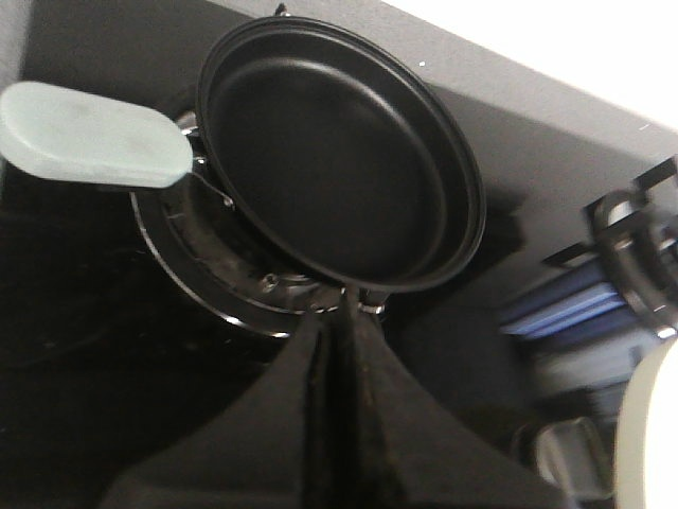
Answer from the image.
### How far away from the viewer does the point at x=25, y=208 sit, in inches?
Its depth is about 10.0 in.

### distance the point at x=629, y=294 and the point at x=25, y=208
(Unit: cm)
Close to 48.2 cm.

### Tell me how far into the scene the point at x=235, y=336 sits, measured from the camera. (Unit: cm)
It's roughly 27.6 cm from the lens.

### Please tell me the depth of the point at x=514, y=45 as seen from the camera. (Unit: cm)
I'd estimate 62.2 cm.

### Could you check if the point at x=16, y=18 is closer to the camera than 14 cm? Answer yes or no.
no

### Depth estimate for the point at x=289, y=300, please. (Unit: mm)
Looks like 293 mm.

